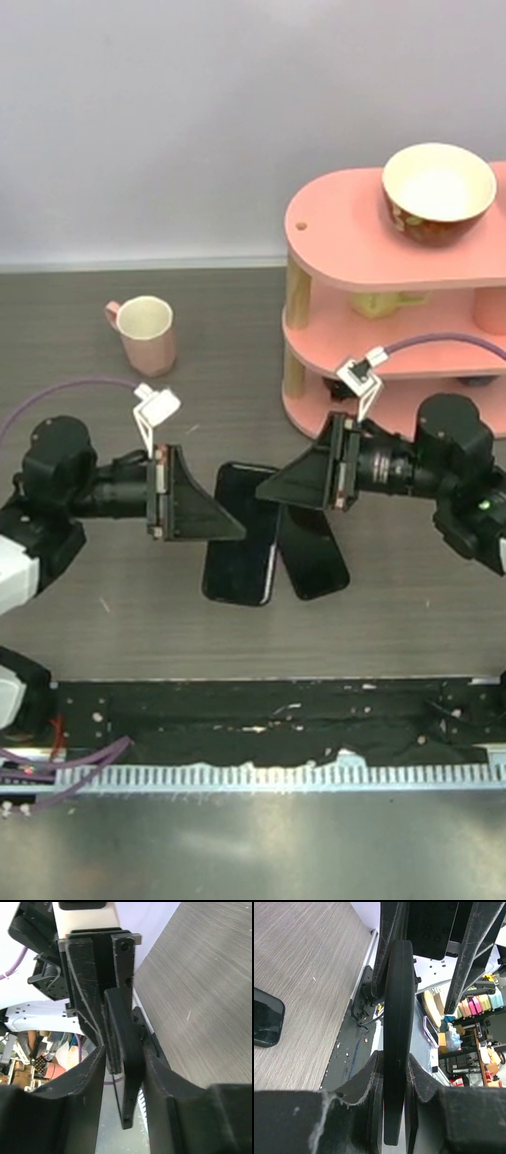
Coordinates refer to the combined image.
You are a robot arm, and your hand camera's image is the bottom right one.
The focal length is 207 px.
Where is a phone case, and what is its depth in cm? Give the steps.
Location: (397, 1007)
Edges: (383, 1042), (410, 1043)
Apparent size = sqrt((410 - 383)^2 + (1043 - 1042)^2) = 27 px
True size: about 1.1 cm
Depth = focal length * true size / apparent size = 207 * 1.1 / 27 = 8.4 cm
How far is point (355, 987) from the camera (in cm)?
52.0
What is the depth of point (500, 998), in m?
4.51
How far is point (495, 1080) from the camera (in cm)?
276.9
